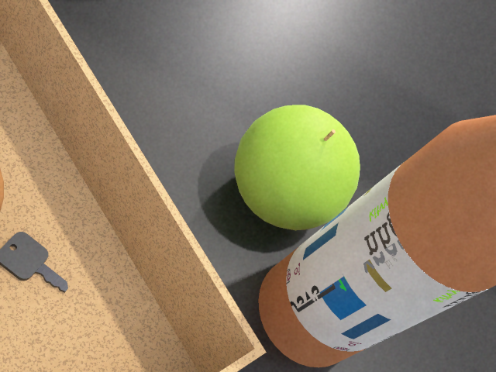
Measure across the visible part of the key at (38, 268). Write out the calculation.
Physical span ≈ 4.3 cm
Opposite edges: (6, 243), (65, 290)
Span in pixels = √((65 - 6)² + (290 - 243)²) = 75 px
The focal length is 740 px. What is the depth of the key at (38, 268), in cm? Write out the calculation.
Depth = focal length · physical span / span in pixels = 740 · 4.3 / 75 = 42.4 cm
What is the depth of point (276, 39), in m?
0.596
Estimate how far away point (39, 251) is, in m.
0.429
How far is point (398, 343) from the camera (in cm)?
51.4
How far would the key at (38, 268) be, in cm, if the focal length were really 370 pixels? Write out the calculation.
Depth = focal length · physical span / span in pixels = 370 · 4.3 / 75 = 21.2 cm
